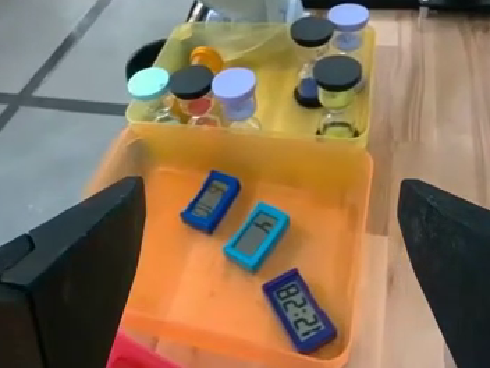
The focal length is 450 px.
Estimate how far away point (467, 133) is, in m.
0.480
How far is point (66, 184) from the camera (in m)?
1.676
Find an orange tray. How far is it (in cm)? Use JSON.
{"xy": [198, 303], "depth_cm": 39.5}
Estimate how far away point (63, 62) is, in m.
2.276
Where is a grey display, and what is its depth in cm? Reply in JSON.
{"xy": [294, 301], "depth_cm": 36.9}
